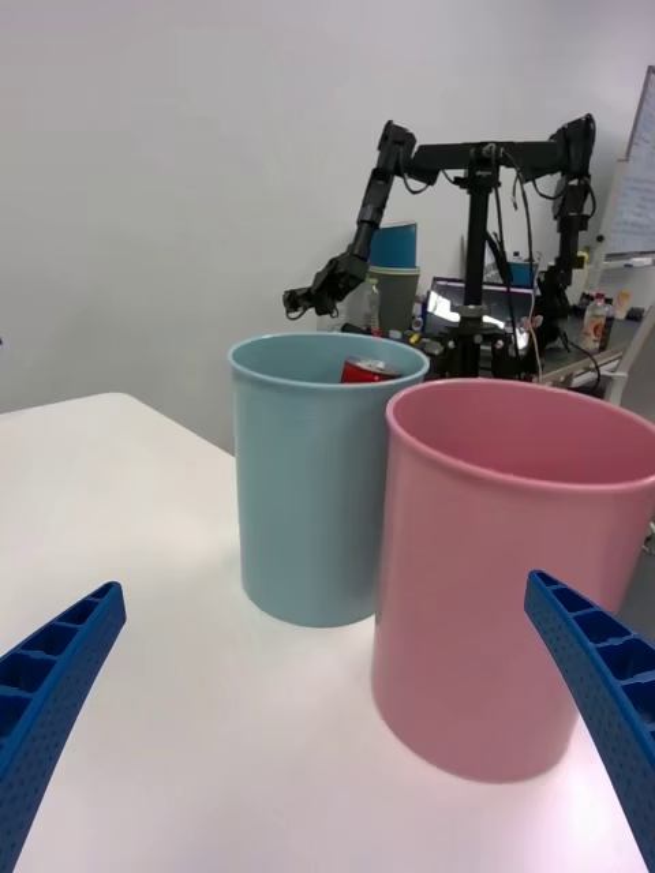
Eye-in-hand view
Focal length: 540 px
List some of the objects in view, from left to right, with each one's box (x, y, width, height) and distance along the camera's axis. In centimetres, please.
- light blue plastic bin: [229, 331, 199, 295], 38.9 cm
- red can: [341, 357, 60, 26], 45.8 cm
- clear plastic bottle: [364, 278, 17, 59], 197.5 cm
- blue bin: [370, 222, 48, 47], 191.1 cm
- pink plastic bin: [373, 379, 282, 403], 25.6 cm
- clear plastic bottle: [580, 293, 27, 60], 185.0 cm

